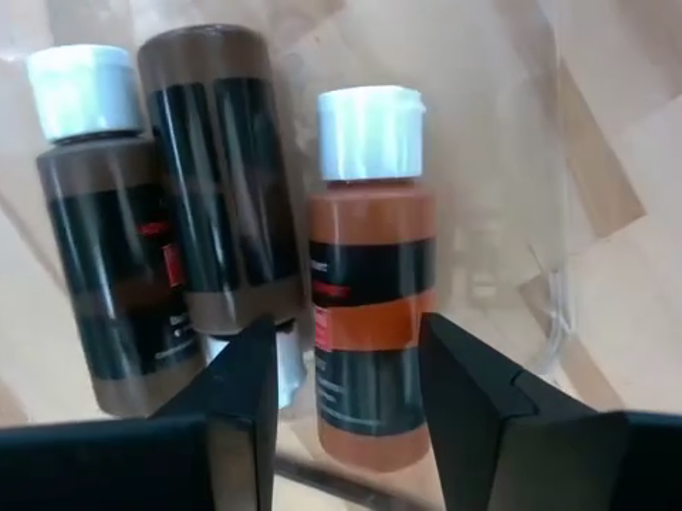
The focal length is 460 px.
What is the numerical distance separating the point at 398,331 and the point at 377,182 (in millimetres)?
34

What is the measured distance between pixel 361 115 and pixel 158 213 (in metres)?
0.053

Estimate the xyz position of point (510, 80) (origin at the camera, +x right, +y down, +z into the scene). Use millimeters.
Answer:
(48, -49, 133)

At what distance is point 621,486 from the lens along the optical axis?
40 millimetres

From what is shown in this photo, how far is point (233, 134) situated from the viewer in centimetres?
10.2

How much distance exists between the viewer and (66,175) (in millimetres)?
100

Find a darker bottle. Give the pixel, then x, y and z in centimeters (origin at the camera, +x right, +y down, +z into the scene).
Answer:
(222,179), at (-2.7, -1.7, 10.3)

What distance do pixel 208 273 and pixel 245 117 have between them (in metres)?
0.037

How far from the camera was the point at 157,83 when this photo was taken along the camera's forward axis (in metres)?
0.101

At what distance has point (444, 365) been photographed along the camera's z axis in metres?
0.084

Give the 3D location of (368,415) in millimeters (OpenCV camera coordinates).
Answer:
(6, 37, 108)

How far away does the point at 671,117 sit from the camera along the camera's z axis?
0.133m

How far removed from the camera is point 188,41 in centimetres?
9.8

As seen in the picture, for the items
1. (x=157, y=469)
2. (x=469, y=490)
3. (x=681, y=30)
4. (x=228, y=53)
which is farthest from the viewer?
(x=681, y=30)

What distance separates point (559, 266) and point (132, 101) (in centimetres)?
12.7

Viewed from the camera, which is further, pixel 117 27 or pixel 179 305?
pixel 117 27

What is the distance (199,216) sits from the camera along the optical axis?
104 millimetres

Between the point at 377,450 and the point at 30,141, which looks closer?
the point at 377,450
